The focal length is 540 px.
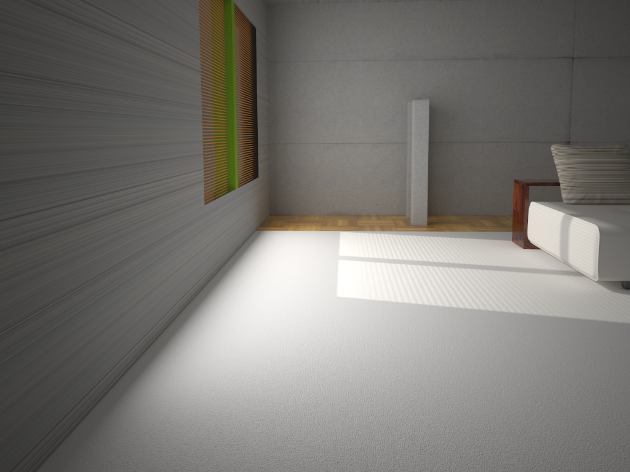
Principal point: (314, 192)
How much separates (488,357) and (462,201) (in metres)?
5.38

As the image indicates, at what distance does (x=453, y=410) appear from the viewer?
2454 mm

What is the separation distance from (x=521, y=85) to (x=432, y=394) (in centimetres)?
640

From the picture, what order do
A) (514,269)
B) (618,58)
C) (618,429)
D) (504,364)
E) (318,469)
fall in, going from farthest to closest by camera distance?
(618,58) → (514,269) → (504,364) → (618,429) → (318,469)

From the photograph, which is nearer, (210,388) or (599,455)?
(599,455)

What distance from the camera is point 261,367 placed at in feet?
9.54

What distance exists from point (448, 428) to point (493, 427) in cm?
19

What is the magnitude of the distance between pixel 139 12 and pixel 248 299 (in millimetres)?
2157

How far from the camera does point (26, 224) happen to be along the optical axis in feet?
6.45

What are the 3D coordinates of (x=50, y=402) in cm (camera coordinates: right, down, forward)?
(-103, 82, 212)

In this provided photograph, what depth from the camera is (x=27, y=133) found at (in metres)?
1.97

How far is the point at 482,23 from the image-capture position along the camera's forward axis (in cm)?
789

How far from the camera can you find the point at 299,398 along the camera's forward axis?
2570 mm

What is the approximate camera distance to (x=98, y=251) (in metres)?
2.53

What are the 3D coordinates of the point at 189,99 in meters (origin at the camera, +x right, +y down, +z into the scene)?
(-0.93, -0.69, 4.03)

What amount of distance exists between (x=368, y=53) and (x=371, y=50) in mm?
57

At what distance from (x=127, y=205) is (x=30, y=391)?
3.63ft

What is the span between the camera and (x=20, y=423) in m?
1.93

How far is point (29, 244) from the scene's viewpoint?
1984mm

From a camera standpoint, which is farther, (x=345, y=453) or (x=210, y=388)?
(x=210, y=388)

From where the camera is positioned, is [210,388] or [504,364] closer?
[210,388]

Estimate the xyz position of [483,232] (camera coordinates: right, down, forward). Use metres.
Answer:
(2.10, 0.50, 6.78)

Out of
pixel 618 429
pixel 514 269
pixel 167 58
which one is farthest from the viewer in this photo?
pixel 514 269
